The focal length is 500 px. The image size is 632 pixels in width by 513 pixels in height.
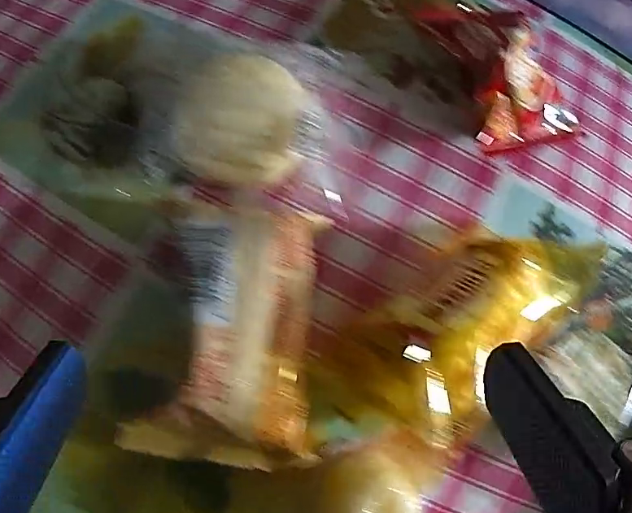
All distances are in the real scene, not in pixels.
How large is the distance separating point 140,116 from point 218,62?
0.06m

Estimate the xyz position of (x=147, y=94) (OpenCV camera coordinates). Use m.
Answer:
(-0.083, -0.079, 0.227)

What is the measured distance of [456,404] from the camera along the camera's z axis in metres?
0.15

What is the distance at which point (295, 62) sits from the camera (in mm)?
192

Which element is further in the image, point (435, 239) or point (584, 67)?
point (584, 67)

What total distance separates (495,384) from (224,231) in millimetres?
105

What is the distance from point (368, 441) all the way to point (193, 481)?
69mm

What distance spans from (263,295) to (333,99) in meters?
0.12

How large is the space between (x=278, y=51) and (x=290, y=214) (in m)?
0.07

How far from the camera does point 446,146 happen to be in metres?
0.23

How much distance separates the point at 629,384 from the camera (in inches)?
7.15

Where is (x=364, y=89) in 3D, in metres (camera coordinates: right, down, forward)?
(0.025, -0.083, 0.240)

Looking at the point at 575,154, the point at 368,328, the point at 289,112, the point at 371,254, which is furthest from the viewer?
the point at 575,154

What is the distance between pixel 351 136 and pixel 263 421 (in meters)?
0.14

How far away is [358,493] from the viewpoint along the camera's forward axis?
0.15m

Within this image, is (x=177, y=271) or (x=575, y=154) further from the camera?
(x=575, y=154)

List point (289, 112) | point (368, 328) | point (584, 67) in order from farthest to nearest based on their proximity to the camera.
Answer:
point (584, 67) → point (289, 112) → point (368, 328)

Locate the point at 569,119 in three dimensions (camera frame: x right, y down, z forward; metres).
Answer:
(0.134, -0.068, 0.230)

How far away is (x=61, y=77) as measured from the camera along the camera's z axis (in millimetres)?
226

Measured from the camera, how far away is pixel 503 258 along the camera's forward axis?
166 millimetres

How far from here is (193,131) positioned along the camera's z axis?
0.598 ft

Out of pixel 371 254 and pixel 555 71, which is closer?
pixel 371 254

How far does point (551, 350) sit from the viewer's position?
0.18 meters
